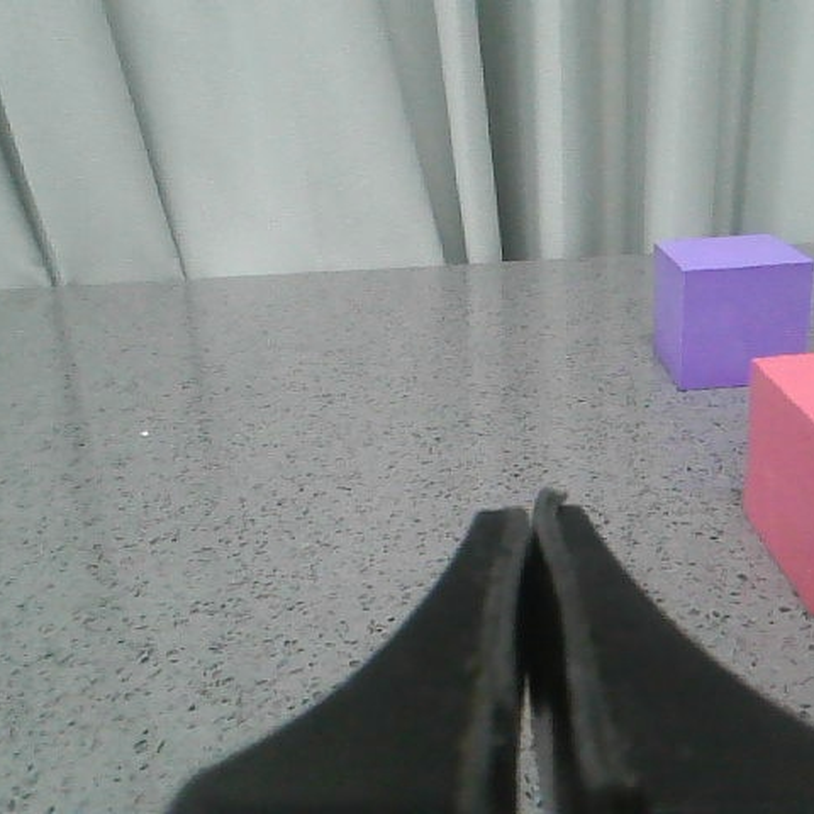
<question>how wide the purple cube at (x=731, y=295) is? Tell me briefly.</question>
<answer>Measured across, the purple cube at (x=731, y=295) comes to 0.076m.</answer>
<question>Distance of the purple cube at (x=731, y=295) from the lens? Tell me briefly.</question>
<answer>From the viewpoint of this photo, the purple cube at (x=731, y=295) is 0.381m away.</answer>
